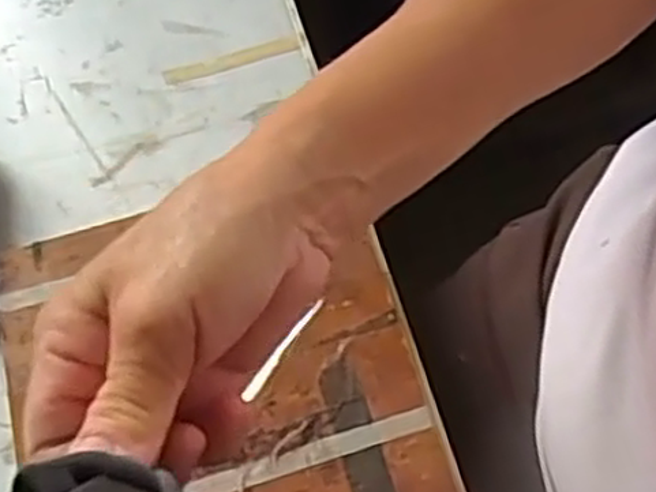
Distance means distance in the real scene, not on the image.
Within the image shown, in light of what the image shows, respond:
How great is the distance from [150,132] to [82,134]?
37 mm

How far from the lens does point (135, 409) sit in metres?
0.255

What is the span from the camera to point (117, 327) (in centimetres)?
25.8

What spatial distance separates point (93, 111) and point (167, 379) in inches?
10.65

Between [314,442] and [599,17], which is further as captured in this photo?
[314,442]

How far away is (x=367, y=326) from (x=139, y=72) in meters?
0.192

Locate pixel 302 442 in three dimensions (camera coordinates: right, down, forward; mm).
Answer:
(-11, 84, 411)

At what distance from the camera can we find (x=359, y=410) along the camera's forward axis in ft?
1.363

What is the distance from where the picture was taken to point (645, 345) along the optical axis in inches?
13.89

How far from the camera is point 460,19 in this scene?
30.5 cm

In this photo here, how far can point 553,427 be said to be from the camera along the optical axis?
1.332 ft

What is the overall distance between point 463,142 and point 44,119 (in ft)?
0.870

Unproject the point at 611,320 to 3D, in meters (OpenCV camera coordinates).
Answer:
(0.119, 0.030, 0.384)

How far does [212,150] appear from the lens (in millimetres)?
477

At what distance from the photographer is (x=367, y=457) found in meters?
0.408

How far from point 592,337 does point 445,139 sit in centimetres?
13.0

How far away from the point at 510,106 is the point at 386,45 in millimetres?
59

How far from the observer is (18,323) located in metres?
0.437

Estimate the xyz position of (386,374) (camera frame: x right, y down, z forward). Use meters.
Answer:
(0.027, 0.056, 0.421)
